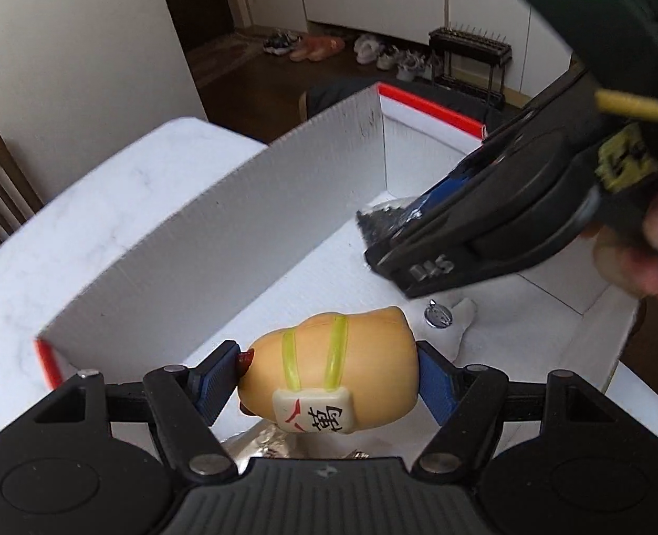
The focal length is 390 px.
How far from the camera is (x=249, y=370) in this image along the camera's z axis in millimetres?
140

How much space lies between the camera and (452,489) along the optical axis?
0.176 feet

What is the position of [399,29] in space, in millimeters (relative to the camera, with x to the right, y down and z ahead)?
(373, -1243, 1768)

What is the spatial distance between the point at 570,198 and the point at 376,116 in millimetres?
218

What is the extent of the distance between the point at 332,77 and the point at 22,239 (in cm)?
193.7

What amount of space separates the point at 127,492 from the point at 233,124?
6.476 ft

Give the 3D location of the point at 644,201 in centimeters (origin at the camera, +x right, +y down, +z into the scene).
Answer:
(9.9, -2.0, 9.3)

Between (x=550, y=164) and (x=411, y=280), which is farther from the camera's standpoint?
(x=411, y=280)

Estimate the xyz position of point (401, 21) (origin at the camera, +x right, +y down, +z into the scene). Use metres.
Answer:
(0.378, -1.264, 1.720)

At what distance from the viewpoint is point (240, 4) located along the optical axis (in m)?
2.398

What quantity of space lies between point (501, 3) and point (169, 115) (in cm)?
142.0

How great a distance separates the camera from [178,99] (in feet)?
3.671

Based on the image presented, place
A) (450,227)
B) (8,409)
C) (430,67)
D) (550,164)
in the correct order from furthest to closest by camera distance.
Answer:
(430,67), (8,409), (450,227), (550,164)

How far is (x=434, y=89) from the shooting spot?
14.37 inches

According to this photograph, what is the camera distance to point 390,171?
0.322 metres

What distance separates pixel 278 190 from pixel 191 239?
6.6 centimetres

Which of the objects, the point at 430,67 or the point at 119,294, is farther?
the point at 430,67

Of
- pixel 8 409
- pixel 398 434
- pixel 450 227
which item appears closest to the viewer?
pixel 450 227

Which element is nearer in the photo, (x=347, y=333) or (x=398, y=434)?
(x=347, y=333)

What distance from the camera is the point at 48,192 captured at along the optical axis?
932 millimetres

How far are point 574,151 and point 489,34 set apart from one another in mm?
1823

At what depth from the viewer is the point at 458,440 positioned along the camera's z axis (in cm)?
6.8

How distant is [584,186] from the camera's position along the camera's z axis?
8.2cm
